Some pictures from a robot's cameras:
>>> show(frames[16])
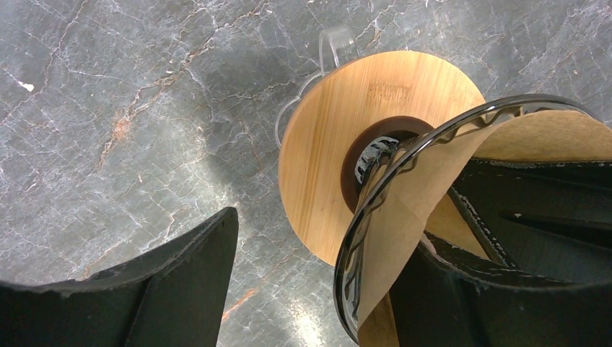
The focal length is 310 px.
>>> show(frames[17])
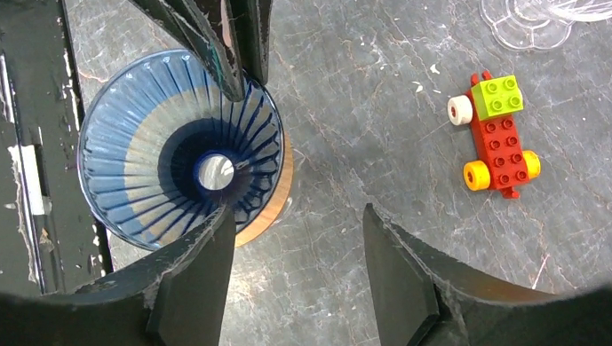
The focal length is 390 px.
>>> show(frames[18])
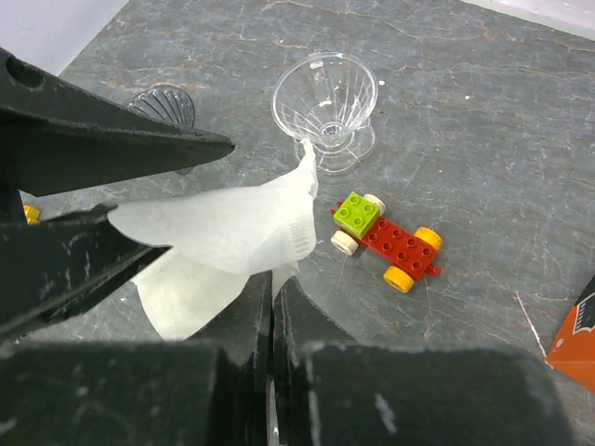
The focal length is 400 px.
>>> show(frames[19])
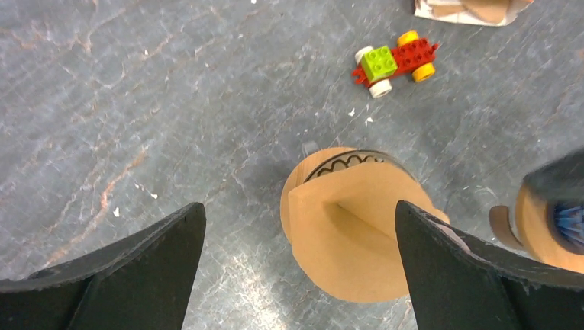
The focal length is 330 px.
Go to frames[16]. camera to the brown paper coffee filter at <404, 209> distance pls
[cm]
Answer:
9 centimetres
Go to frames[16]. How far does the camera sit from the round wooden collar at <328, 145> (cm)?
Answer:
15 centimetres
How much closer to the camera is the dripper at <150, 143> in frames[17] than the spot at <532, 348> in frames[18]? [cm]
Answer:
16 centimetres
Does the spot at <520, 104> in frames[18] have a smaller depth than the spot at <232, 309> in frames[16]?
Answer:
No
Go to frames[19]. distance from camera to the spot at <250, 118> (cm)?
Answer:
42 centimetres
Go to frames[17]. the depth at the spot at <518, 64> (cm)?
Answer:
38 centimetres
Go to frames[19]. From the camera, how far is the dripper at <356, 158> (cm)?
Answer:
25 centimetres
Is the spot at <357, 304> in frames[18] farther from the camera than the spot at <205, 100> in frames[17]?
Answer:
Yes
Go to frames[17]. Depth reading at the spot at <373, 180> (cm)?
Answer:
37 centimetres
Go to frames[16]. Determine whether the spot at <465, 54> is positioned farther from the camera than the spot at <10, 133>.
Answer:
Yes
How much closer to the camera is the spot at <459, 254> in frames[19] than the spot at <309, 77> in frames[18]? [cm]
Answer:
35 centimetres
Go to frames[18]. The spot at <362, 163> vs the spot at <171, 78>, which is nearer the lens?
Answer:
The spot at <362, 163>
